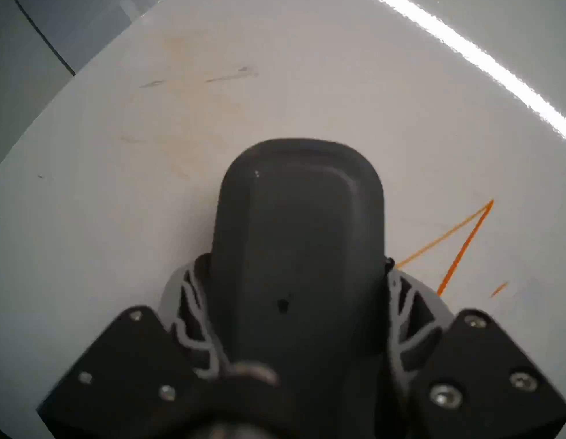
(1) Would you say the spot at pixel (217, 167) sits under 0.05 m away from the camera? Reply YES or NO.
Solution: NO.
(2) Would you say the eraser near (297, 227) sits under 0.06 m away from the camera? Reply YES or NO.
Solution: NO.
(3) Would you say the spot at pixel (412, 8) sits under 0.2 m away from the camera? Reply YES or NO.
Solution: YES.
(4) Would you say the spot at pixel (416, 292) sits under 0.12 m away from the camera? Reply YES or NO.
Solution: YES.
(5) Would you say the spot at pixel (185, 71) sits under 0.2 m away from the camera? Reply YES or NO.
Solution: YES.
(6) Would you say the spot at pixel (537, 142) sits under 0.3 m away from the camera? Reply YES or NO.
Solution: YES.
